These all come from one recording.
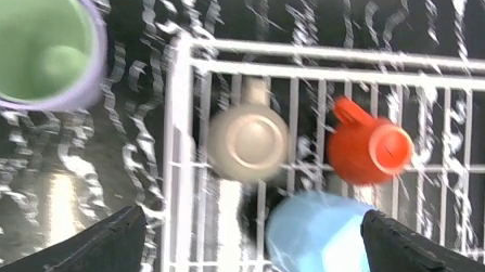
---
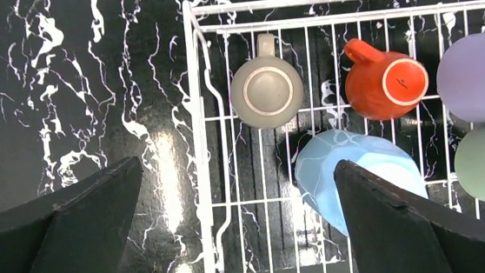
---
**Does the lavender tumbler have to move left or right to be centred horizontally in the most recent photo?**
left

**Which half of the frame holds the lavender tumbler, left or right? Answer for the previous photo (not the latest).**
left

